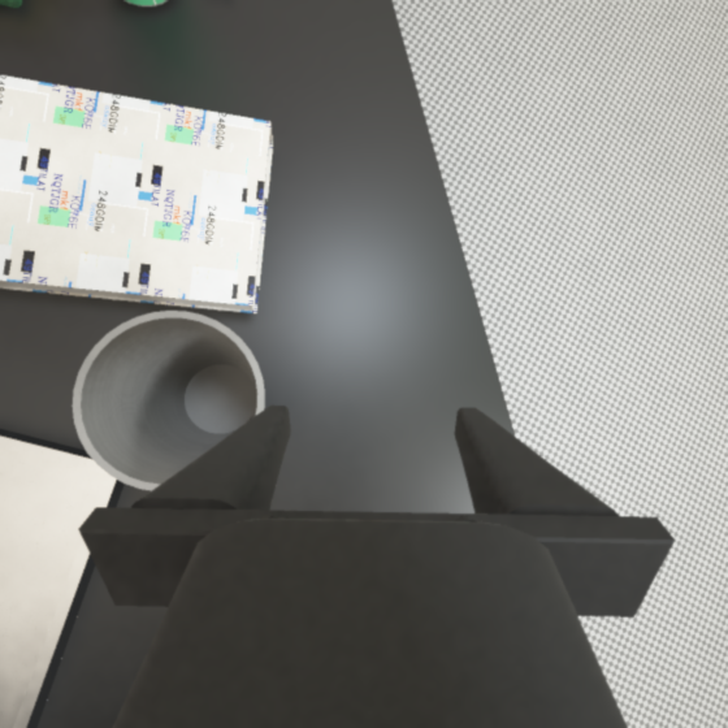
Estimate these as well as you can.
The distance between the lens and the cup @ (163,394) is 9.1 inches.
The cup @ (163,394) lies at a distance from the book @ (130,198) of about 5.0 inches.
In this photo, of the book @ (130,198) and the spot at pixel (131,325), the one closer to the camera is the spot at pixel (131,325).
The z-distance from the camera to the spot at pixel (375,118) is 12.1 inches.
The spot at pixel (74,219) sits 9.6 inches from the camera.
